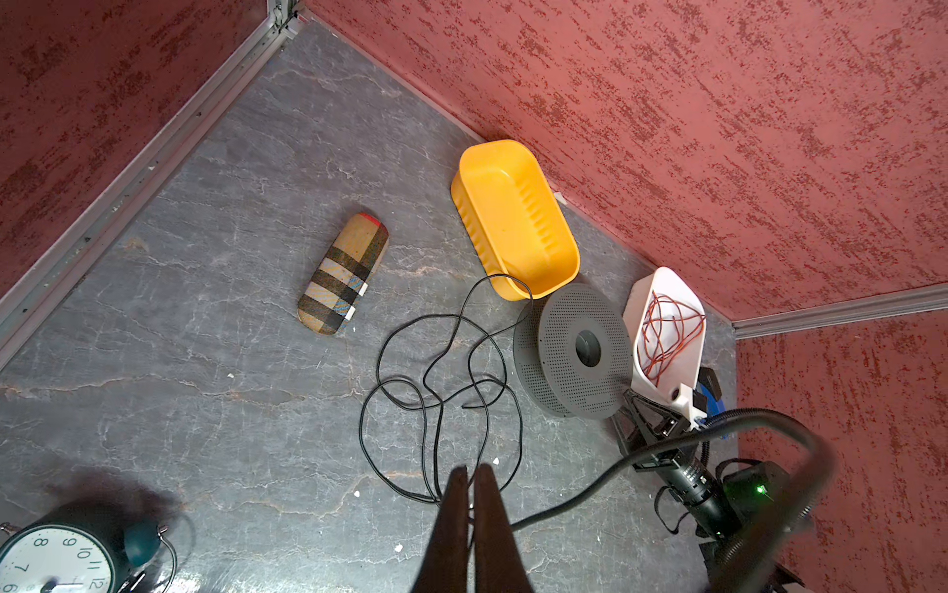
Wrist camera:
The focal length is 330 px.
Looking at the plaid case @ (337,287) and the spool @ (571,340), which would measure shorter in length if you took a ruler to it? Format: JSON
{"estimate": "plaid case"}

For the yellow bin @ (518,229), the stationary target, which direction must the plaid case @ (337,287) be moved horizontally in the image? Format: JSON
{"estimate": "right"}

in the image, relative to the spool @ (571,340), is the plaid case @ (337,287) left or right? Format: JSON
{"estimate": "left"}

